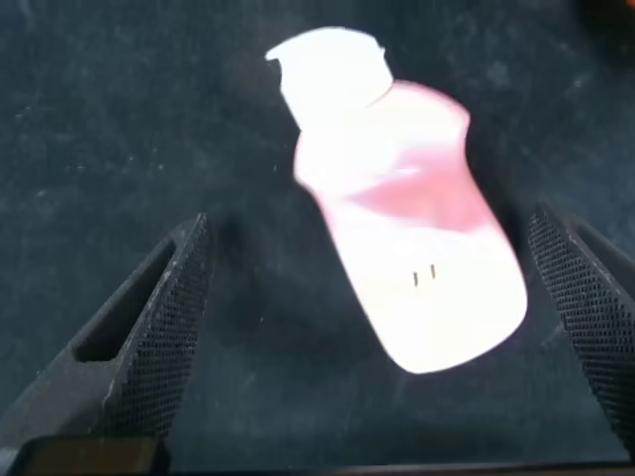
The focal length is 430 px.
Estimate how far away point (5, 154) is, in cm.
12.4
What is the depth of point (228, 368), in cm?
17.2
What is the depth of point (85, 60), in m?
0.116
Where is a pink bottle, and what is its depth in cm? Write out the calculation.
Location: (404, 250)
Edges: (324, 218), (468, 169)
Span in pixels = √((468 − 324)² + (218 − 169)²) = 152 px
Real span ≈ 4.4 cm
Depth = focal length × real span / span in pixels = 430 × 4.4 / 152 = 12.4 cm
